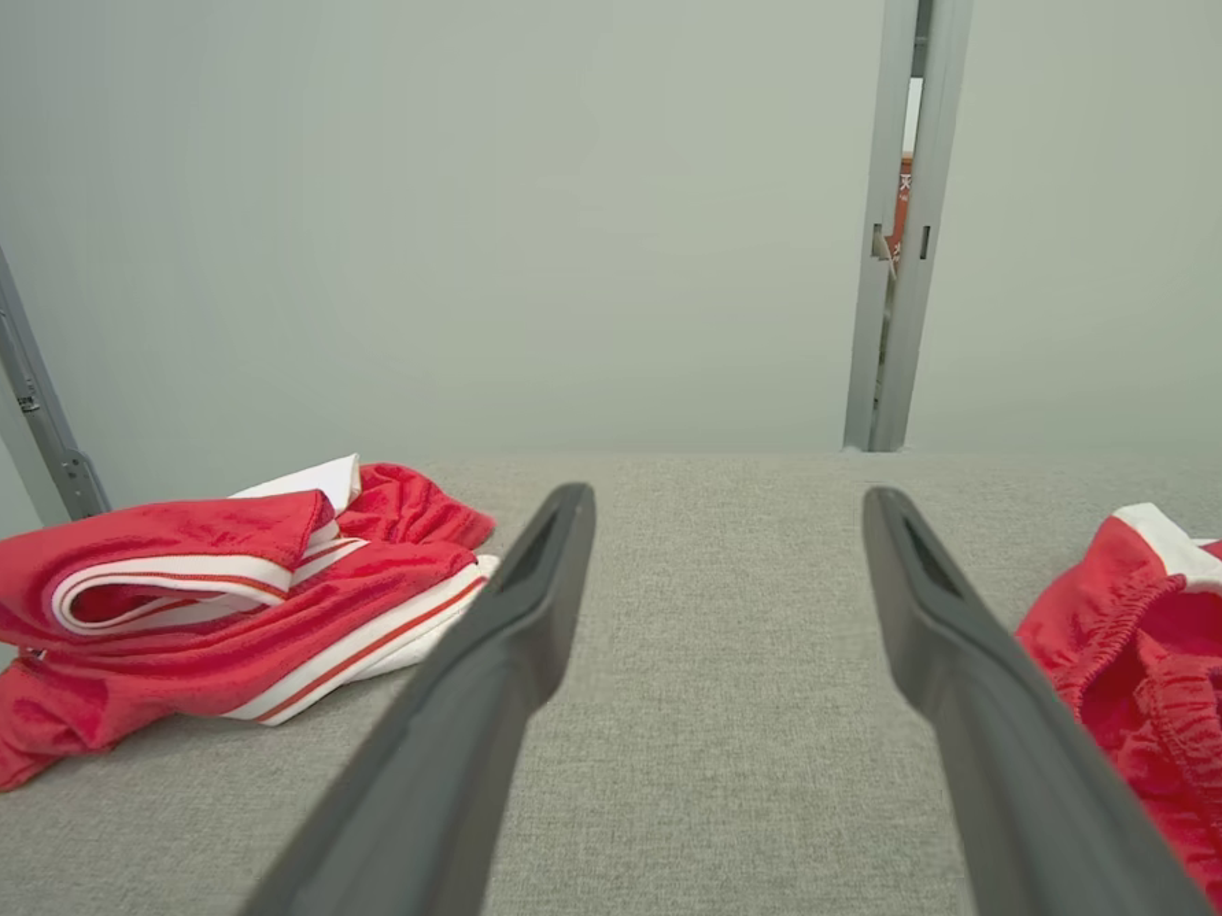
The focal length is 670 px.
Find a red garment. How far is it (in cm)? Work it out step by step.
Position in the image: (203, 608)
Edges: (198, 502), (250, 718)
Apparent size = sqrt((250 - 198)**2 + (718 - 502)**2) = 222 px
Real size ~ 9.3 cm
Distance from the camera = focal length * real size / apparent size = 670 * 9.3 / 222 = 28.1 cm
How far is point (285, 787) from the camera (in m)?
0.242
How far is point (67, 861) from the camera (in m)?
0.218
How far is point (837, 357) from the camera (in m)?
0.766
